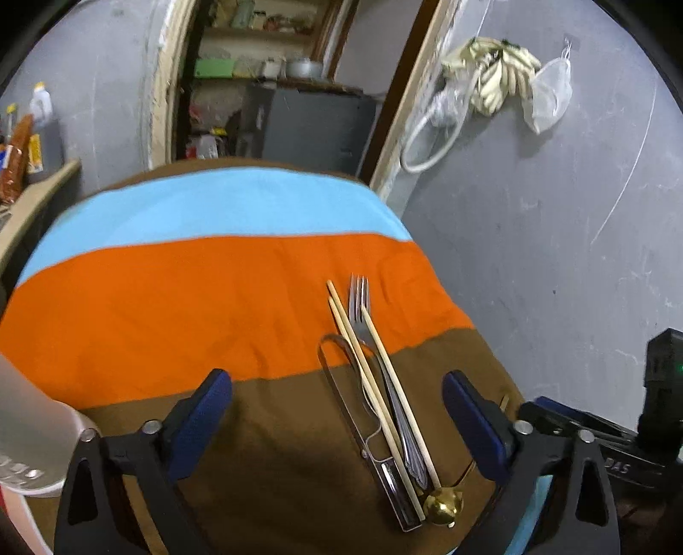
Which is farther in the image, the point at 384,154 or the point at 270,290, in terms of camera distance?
the point at 384,154

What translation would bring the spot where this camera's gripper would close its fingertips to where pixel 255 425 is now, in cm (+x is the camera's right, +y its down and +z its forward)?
(-5.0, 4.3, 1.1)

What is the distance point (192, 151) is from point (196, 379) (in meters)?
1.524

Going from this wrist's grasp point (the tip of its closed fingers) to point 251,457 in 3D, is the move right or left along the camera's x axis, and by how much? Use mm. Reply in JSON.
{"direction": "left", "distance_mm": 50}

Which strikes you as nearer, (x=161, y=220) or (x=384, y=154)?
(x=161, y=220)

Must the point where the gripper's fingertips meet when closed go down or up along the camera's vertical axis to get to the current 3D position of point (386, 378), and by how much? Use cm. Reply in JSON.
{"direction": "down", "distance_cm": 2.5}

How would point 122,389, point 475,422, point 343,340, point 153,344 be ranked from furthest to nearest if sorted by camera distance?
point 343,340
point 153,344
point 122,389
point 475,422

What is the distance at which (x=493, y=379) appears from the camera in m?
0.218

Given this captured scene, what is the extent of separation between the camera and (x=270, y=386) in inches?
6.41

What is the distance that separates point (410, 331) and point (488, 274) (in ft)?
1.895

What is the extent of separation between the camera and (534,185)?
0.485m

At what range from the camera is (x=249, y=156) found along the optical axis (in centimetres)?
107.8

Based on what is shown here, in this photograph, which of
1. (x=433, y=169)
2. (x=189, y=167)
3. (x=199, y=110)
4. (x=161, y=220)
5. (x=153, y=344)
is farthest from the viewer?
(x=199, y=110)

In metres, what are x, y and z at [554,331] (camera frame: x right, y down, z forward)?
(0.554, 0.088, 0.498)

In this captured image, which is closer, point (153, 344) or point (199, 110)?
point (153, 344)

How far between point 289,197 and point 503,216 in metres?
0.591

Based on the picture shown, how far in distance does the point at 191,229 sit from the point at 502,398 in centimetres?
35.1

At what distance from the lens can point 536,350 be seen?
549 millimetres

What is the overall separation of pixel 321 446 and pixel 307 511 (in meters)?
0.043

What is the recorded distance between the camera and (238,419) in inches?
5.52

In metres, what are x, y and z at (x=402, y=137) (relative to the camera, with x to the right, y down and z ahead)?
(0.209, -0.513, 0.713)

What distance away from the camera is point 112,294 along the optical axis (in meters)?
0.159

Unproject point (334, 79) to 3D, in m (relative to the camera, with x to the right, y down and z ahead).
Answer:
(-0.018, -1.401, 1.264)

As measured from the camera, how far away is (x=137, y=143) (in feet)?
1.342

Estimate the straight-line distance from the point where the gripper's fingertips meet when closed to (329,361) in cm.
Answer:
6.1

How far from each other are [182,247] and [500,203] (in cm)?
73.8

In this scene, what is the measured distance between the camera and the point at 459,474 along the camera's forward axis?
142 mm
